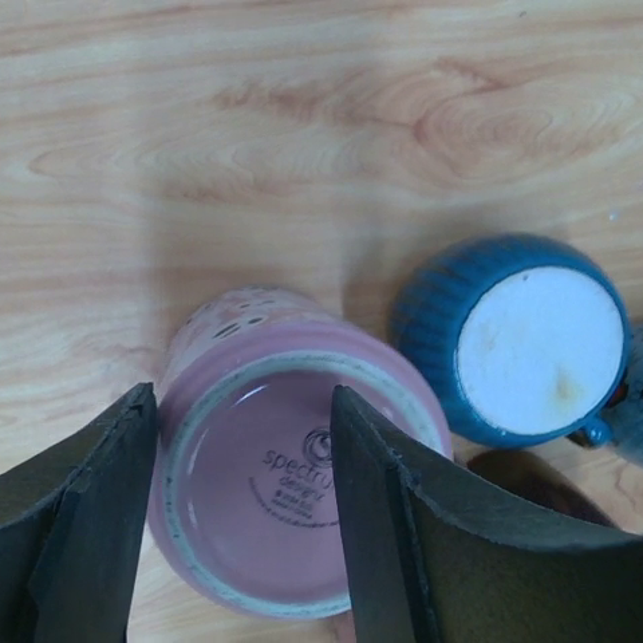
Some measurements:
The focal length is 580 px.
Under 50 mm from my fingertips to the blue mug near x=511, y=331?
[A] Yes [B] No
B

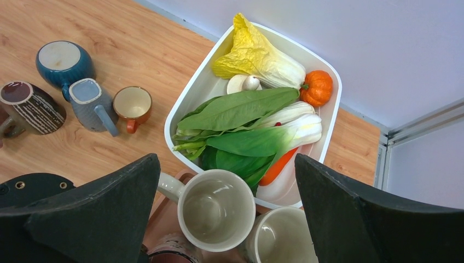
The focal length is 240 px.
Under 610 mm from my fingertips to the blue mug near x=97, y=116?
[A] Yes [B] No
A

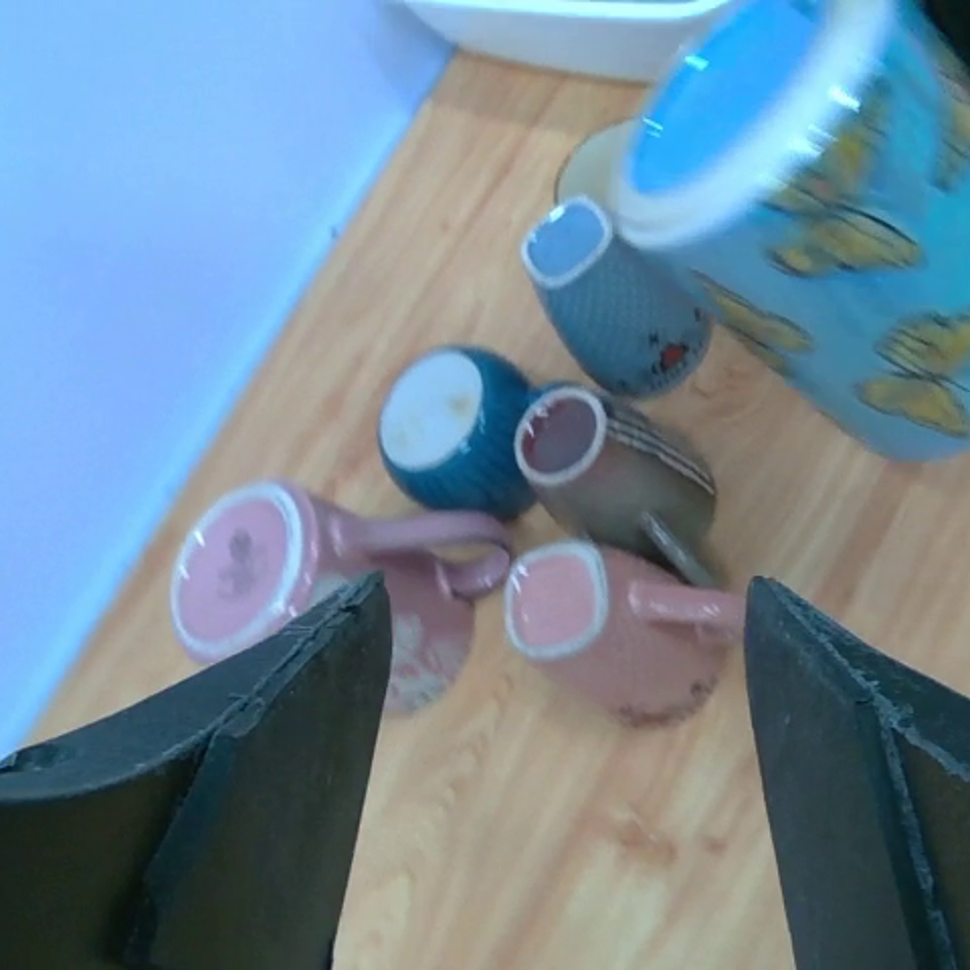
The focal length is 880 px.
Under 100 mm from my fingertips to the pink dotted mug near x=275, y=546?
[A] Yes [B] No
B

